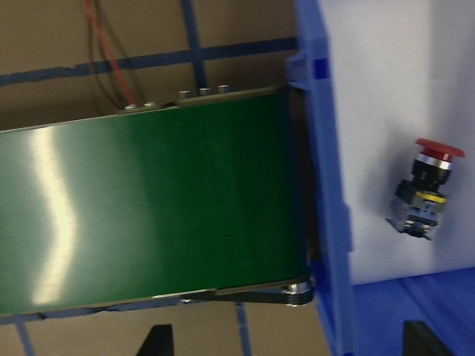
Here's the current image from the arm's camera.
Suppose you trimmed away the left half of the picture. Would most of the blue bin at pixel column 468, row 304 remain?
Yes
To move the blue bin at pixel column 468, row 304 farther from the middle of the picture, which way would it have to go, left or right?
Right
